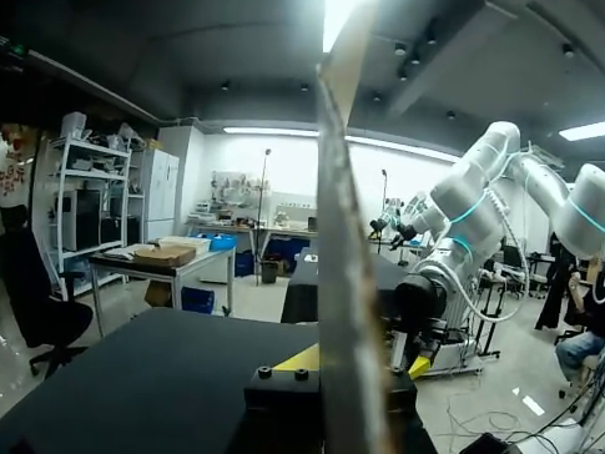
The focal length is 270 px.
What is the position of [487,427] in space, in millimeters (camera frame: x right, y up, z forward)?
(1023, -1120, 869)

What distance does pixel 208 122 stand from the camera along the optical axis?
4516 millimetres

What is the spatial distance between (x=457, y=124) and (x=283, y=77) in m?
3.47

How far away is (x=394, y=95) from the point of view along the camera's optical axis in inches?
142.44

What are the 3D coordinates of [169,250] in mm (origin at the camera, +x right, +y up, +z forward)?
(-828, -124, 1470)

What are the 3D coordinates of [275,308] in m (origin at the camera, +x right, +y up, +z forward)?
(-0.316, -0.902, 2.813)

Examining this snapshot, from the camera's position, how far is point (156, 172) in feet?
11.56

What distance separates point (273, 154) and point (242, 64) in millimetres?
1940

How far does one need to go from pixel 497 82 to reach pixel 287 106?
3.56m

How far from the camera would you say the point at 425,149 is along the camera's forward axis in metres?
4.55

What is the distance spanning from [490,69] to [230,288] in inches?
157.55

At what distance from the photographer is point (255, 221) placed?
15.462 ft

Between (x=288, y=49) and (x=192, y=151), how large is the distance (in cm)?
256.8

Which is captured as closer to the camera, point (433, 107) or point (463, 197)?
point (463, 197)

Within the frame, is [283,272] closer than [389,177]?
Yes

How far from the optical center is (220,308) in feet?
8.58

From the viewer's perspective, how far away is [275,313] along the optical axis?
2666 millimetres

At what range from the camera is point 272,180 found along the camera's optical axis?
4944mm

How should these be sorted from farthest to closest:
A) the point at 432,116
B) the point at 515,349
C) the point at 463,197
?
the point at 432,116
the point at 515,349
the point at 463,197

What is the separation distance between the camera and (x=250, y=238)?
14.735 feet

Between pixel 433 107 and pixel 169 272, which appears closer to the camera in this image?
pixel 169 272

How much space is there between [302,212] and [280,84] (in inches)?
95.45

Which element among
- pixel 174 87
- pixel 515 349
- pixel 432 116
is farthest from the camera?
pixel 432 116
